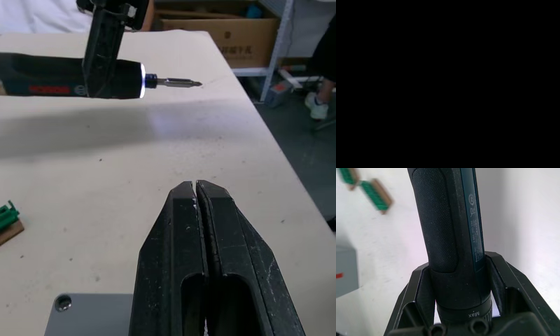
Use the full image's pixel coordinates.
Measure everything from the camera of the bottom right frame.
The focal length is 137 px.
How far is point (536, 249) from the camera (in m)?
0.123
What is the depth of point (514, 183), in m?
0.122
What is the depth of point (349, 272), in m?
0.226
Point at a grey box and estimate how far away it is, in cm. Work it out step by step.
Position in the image: (345, 269)
Edges: (347, 246), (347, 293)
Size in pixels = 293 - 246 = 47 px
True size ≈ 8.0 cm
Distance from the camera = focal length × true size / size in pixels = 137 × 8.0 / 47 = 23.3 cm
